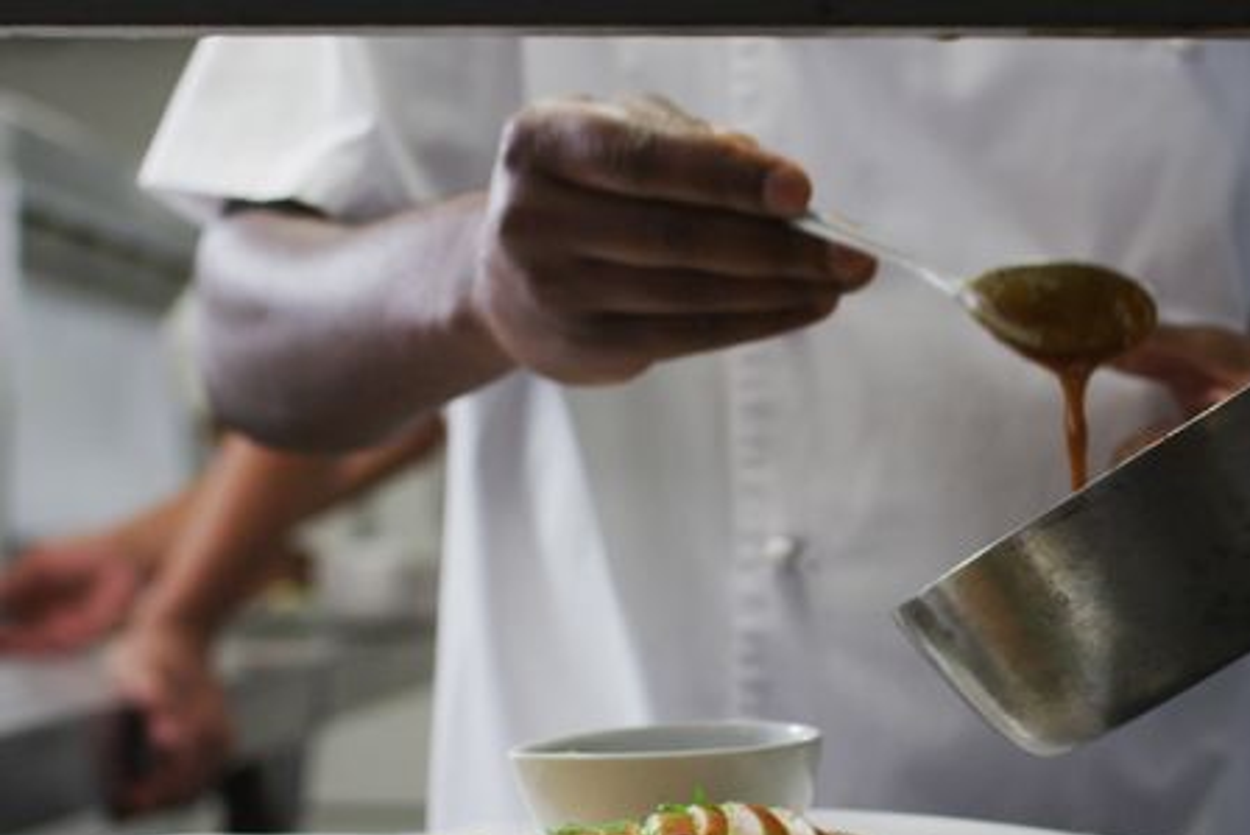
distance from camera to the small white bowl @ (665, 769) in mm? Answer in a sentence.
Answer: The small white bowl @ (665, 769) has a depth from the camera of 945 millimetres.
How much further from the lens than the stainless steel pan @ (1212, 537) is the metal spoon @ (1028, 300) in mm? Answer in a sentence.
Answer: Relative to the camera, the metal spoon @ (1028, 300) is deeper than the stainless steel pan @ (1212, 537) by 171 millimetres.
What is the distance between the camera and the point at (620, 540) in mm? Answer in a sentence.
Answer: The depth of the point at (620, 540) is 1207 millimetres.
